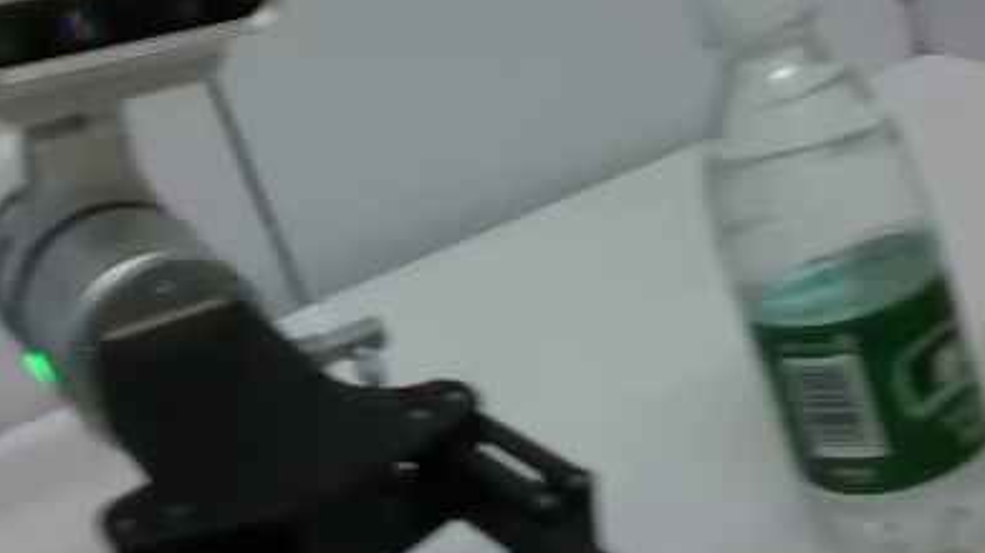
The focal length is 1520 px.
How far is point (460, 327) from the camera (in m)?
0.743
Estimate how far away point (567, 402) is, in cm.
62.1
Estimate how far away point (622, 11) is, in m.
0.891
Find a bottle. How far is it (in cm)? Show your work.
Location: (819, 203)
Edges: (736, 289), (933, 232)
Size in the image = sqrt((933 - 736)**2 + (289 - 232)**2) = 205 px
True size ~ 5.5 cm
Distance from the camera = focal length * true size / size in the image = 1520 * 5.5 / 205 = 40.8 cm
